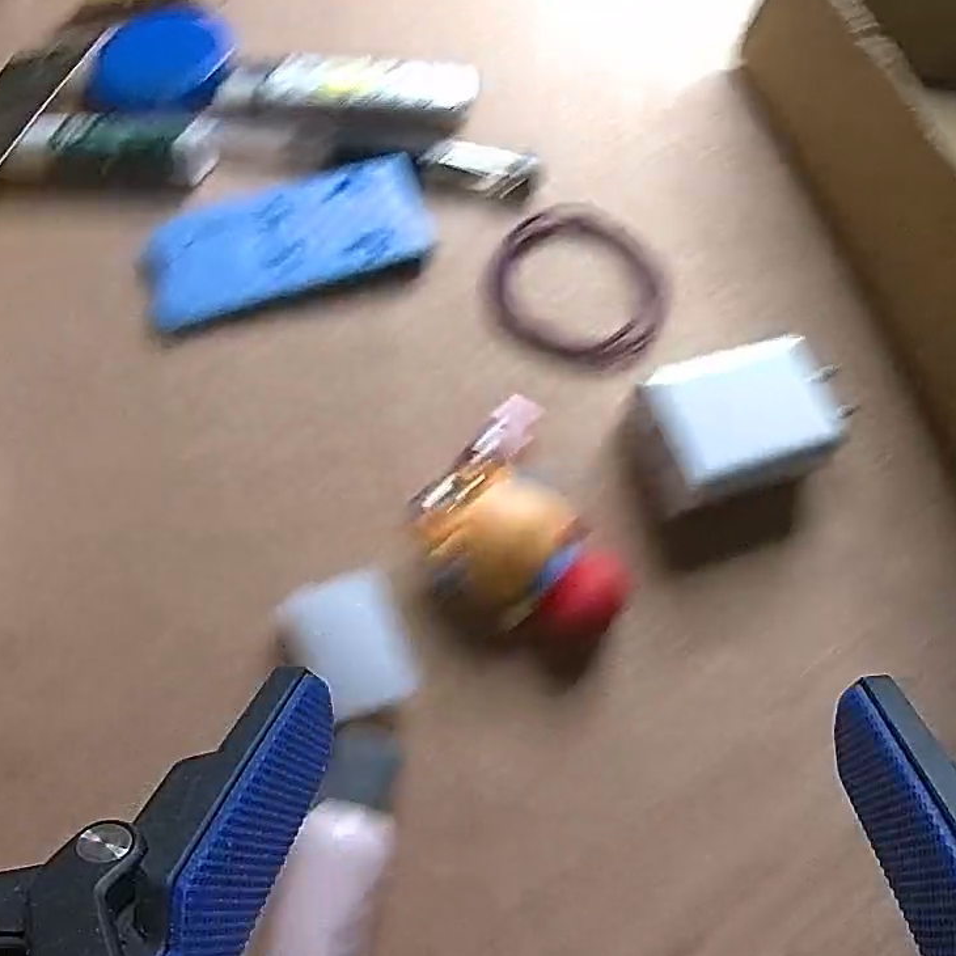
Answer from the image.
(1) In a coordinate system for this image where y increases upward, would the blue pouch get a higher y value than the blue lid?
(A) yes
(B) no
Solution: (B)
(2) In the camera image, the white charger is present on which side of the blue pouch: right or left?
(A) left
(B) right
Solution: (B)
(3) Which vertical rule-of-thirds line is the blue pouch farther from: right or left?
(A) left
(B) right
Solution: (B)
(4) Which side of the blue lid is the inner side, facing the white cap located at (351, 643), in the image, left or right?
(A) right
(B) left
Solution: (A)
(5) Turn the image a quarter turn counterclockwise. Which of the blue lid or the blue pouch would then be further right?
(A) the blue pouch
(B) the blue lid
Solution: (A)
(6) Mirror this picture across its vertical midline: is the blue lid now right or left of centre?
(A) right
(B) left
Solution: (A)
